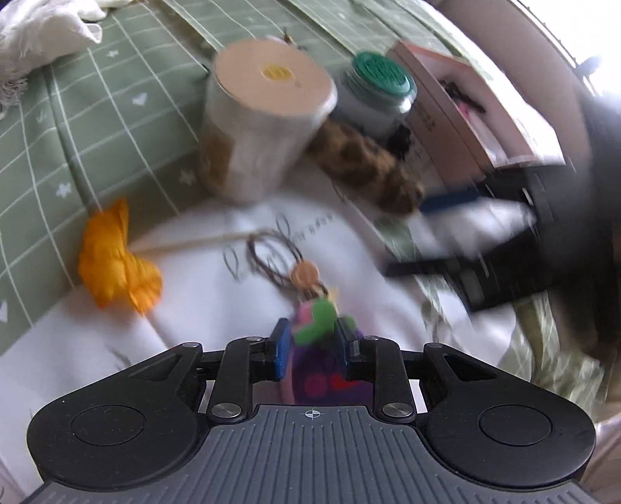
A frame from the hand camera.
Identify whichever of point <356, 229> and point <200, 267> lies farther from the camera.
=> Point <356, 229>.
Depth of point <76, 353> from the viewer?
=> About 13.5 centimeters.
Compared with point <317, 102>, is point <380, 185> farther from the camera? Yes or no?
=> Yes.
